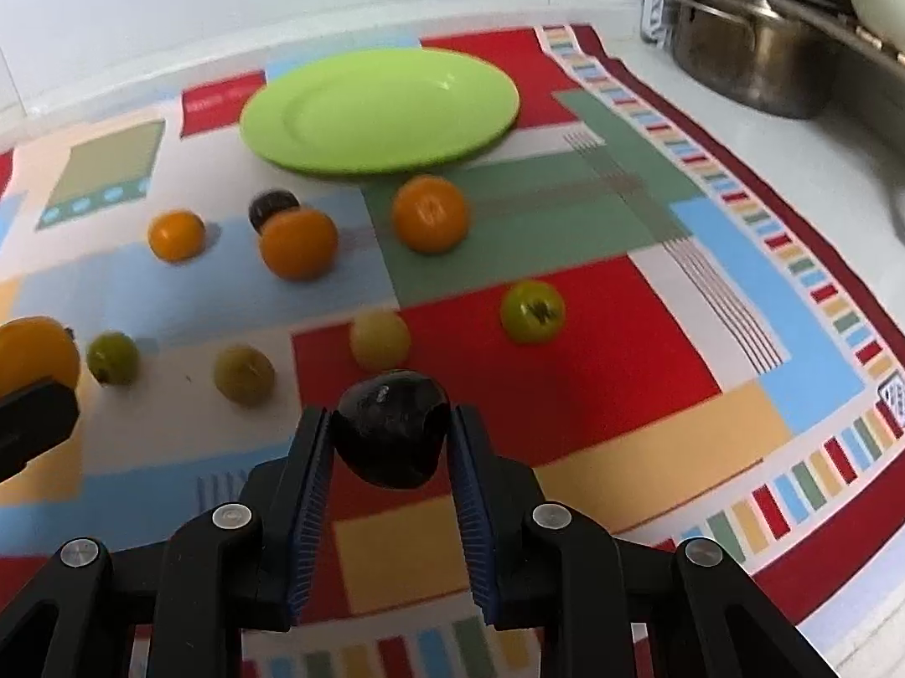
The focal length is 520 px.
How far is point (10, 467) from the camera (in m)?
0.096
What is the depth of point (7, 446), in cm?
9.4
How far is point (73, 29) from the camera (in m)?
0.401
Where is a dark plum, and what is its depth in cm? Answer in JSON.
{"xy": [393, 429], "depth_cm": 10.7}
